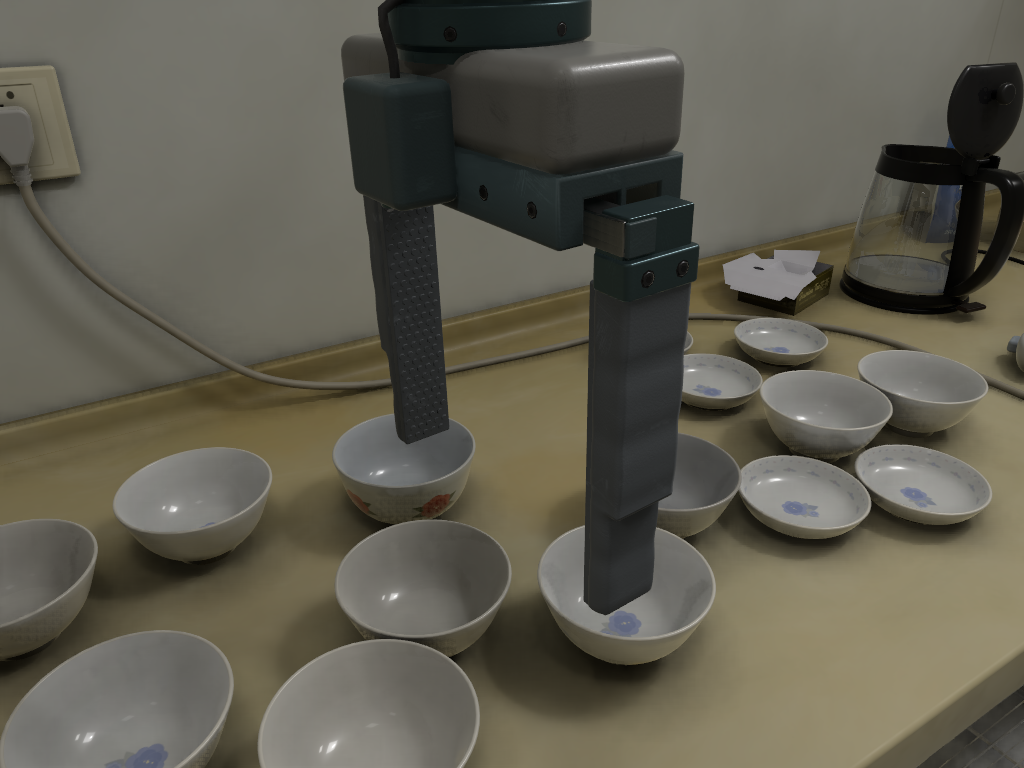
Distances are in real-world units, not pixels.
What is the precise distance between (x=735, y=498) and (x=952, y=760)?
390 millimetres

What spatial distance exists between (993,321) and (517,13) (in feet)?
3.248

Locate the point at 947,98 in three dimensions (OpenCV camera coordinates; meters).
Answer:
(0.692, -0.454, 1.276)

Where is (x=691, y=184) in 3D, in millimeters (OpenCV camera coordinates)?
(236, -262, 1054)

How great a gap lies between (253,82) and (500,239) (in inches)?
12.54

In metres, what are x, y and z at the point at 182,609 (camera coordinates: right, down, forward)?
(-0.230, 0.157, 0.560)

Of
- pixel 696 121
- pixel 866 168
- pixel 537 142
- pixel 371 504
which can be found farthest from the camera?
pixel 866 168

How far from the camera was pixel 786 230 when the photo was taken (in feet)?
3.911

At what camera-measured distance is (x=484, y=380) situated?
869 millimetres

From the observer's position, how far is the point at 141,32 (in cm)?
66.0

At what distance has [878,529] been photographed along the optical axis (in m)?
0.635

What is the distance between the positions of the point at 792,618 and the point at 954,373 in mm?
369

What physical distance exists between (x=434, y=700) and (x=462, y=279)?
0.557 m

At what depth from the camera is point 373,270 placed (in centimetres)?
34.7

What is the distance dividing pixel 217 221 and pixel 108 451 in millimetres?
236

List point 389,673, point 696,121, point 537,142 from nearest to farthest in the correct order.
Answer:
point 537,142 < point 389,673 < point 696,121

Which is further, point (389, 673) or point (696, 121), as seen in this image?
point (696, 121)

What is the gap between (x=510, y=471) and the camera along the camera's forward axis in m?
0.711

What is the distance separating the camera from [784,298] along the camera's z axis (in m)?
1.026

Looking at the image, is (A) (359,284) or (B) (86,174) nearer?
(B) (86,174)

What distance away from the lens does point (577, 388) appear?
851mm

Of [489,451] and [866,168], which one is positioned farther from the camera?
[866,168]

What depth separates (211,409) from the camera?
802 millimetres
